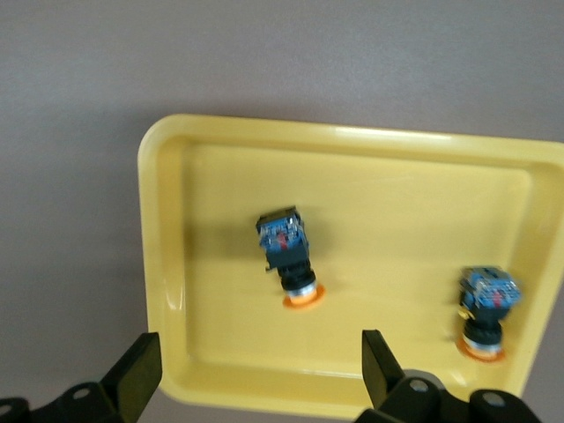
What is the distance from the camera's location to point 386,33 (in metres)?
0.24

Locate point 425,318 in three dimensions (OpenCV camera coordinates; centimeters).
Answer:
(13.2, 9.9, 31.6)

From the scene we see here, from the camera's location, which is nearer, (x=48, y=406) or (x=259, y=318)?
(x=48, y=406)

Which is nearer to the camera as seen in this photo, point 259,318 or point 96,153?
point 96,153

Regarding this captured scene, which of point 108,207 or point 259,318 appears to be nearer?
point 108,207

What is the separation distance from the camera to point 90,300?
12.92 inches

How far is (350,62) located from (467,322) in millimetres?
237

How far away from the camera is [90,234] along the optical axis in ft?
1.01

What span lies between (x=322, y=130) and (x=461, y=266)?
17.5cm

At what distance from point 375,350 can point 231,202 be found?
0.19m

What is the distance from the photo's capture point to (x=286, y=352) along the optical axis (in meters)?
0.34

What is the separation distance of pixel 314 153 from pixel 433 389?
0.20 metres

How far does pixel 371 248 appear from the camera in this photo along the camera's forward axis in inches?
11.72

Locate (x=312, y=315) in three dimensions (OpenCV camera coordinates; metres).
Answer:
(0.027, 0.096, 0.322)

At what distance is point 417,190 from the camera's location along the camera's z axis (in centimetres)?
28.0

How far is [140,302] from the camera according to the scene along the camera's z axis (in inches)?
12.83

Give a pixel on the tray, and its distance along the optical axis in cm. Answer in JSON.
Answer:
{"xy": [159, 264], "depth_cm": 28.6}

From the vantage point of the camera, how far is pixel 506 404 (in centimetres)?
9.2
